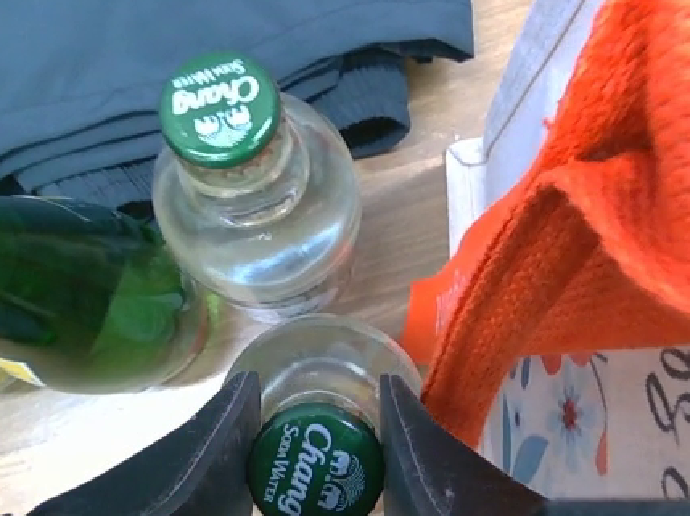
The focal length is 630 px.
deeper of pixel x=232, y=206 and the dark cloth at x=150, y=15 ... The dark cloth at x=150, y=15.
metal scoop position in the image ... Metal scoop not found.
